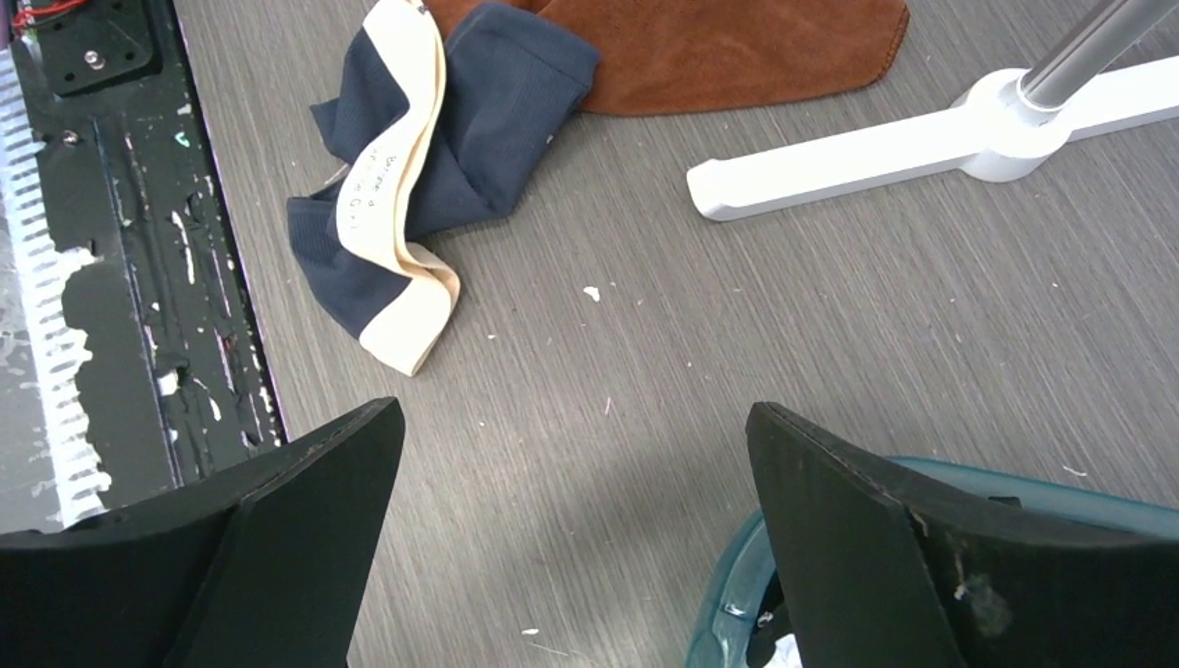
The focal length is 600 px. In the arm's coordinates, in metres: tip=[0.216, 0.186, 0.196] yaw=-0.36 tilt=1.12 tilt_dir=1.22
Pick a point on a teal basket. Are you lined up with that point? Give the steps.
Teal basket: pixel (743, 571)
Spot straight below the gripper: (582, 457)
Gap right in the image ≈ 0.064 m
Gap up in the image ≈ -0.048 m
Image right, in the arm's axes = (cos(yaw), sin(yaw)) = (cos(-0.36), sin(-0.36)) = (0.936, -0.352)
Image up, in the arm's axes = (-sin(yaw), cos(yaw)) = (0.352, 0.936)
Move = gap right × image right + gap up × image up = 0.064 × (0.936, -0.352) + (-0.048) × (0.352, 0.936) = (0.043, -0.067) m
New position = tip + move = (0.216, 0.186) + (0.043, -0.067) = (0.259, 0.119) m
Length of the move = √(0.043² + (-0.067)²) = 0.080 m
Lined up (within 0.02 m)? 0.080 ≥ 0.02, so no
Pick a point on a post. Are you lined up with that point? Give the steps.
Post: pixel (1107, 48)
Spot straight below the gripper: (582, 457)
Gap right in the image ≈ 0.240 m
Gap up in the image ≈ 0.175 m
Image right, in the arm's axes = (cos(yaw), sin(yaw)) = (cos(-0.36), sin(-0.36)) = (0.936, -0.352)
Image up, in the arm's axes = (-sin(yaw), cos(yaw)) = (0.352, 0.936)
Move = gap right × image right + gap up × image up = 0.240 × (0.936, -0.352) + 0.175 × (0.352, 0.936) = (0.286, 0.079) m
New position = tip + move = (0.216, 0.186) + (0.286, 0.079) = (0.502, 0.265) m
Length of the move = √(0.286² + 0.079²) = 0.297 m
Lined up (within 0.02 m)? 0.297 ≥ 0.02, so no
